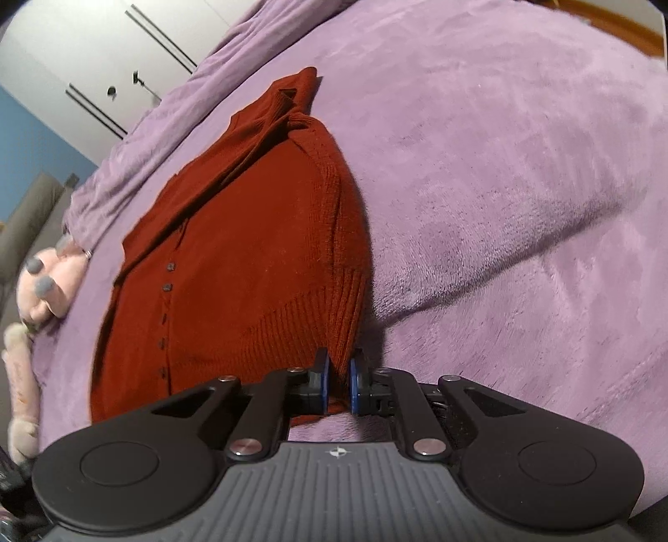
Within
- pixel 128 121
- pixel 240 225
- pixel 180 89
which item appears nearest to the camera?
pixel 240 225

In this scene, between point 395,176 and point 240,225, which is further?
point 240,225

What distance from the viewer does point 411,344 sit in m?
0.141

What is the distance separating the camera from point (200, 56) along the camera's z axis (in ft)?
5.300

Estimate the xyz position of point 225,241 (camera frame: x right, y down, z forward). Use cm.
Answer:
(-10.0, -3.8, 26.5)

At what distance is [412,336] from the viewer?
0.142 m

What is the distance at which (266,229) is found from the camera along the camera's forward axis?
0.237 m

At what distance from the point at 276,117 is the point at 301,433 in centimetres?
33.2

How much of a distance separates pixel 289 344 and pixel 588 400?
0.153 m

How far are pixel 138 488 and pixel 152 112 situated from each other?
4.221ft

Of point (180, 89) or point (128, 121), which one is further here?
point (128, 121)

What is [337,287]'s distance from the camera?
0.501 feet

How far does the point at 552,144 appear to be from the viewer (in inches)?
4.81

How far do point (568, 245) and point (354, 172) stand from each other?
0.148m

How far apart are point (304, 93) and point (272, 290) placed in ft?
0.953

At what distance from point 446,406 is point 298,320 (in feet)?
0.356

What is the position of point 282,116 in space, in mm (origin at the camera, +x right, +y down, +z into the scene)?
(-65, -198, 327)

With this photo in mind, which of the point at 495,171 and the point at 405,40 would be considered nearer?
the point at 495,171

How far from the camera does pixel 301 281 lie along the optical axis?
7.04 inches

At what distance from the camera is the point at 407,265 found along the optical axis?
143 millimetres

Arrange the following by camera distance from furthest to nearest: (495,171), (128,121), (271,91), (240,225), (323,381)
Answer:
1. (128,121)
2. (271,91)
3. (240,225)
4. (495,171)
5. (323,381)

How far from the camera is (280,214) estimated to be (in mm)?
237

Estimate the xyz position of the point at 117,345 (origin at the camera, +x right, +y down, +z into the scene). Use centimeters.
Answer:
(-29.5, 8.3, 33.6)
